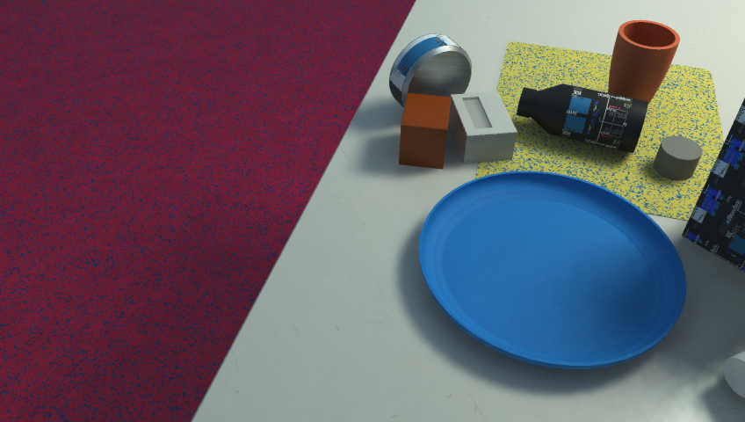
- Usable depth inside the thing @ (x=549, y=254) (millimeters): 16mm
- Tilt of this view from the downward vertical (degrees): 47 deg
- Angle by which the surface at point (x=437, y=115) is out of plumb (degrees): 90 deg
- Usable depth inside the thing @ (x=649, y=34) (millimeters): 85mm
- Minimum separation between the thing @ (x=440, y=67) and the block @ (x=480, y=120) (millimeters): 11mm
